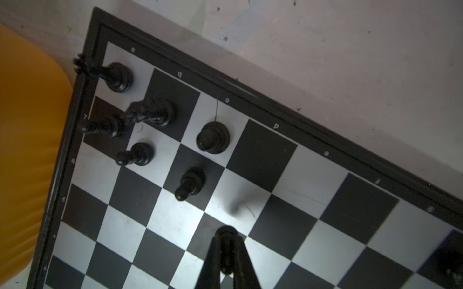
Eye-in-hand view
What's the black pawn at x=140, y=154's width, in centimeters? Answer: About 1.3 centimeters
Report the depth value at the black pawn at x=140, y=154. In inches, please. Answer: About 4.4 inches
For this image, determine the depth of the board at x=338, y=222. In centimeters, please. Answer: About 10.9 centimeters
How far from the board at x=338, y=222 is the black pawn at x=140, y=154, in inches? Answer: About 5.5 inches
